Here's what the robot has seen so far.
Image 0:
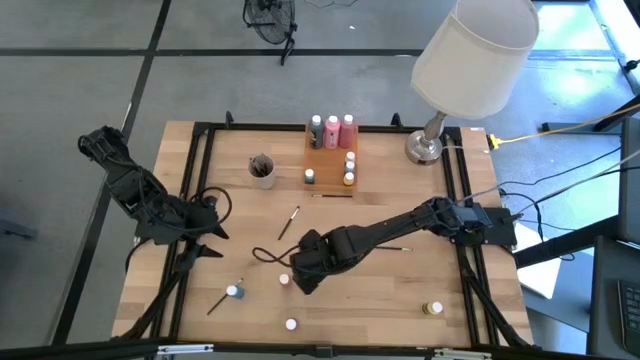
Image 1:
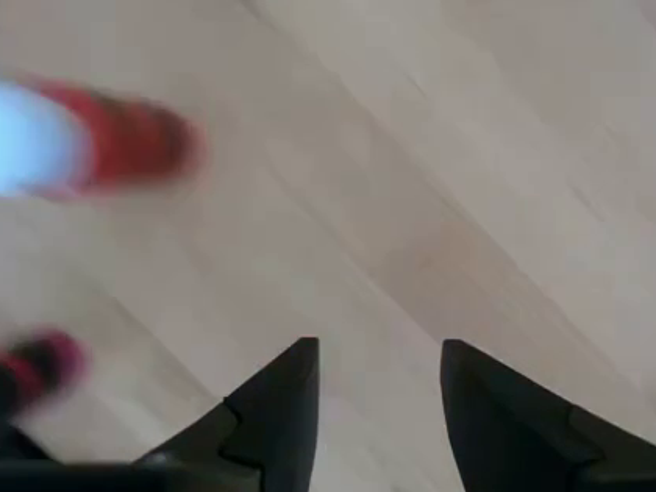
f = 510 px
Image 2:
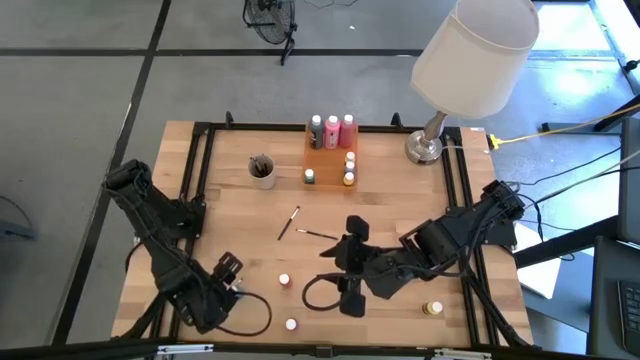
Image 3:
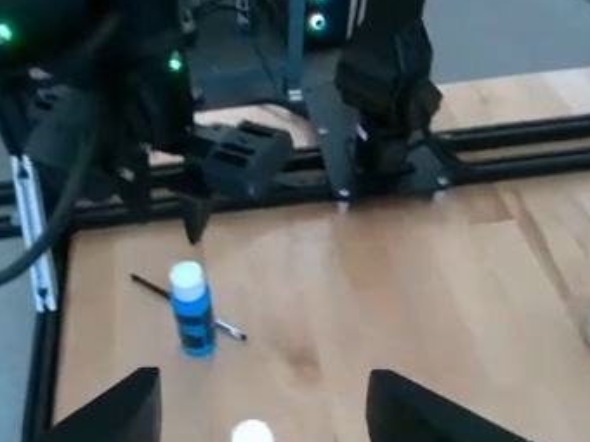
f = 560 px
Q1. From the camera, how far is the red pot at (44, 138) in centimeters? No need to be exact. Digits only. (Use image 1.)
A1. 13

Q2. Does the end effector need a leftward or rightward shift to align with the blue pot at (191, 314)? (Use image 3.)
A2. left

